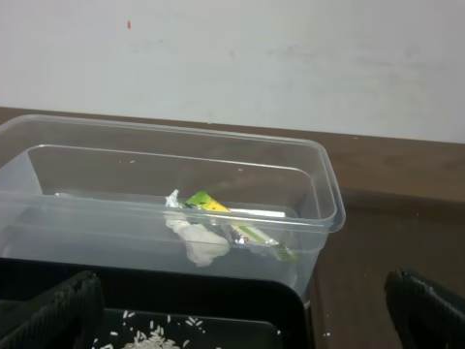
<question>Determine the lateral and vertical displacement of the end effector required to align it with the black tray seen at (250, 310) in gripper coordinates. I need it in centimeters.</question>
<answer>The gripper should go 0.7cm right and 14.2cm down.</answer>
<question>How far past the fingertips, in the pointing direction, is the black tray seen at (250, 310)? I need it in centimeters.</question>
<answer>About 11.3cm, forward only.</answer>
